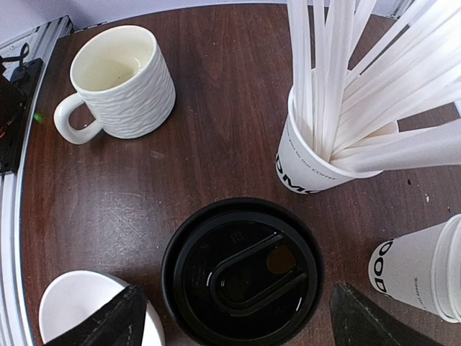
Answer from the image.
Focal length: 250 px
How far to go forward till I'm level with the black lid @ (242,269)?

approx. 0.022 m

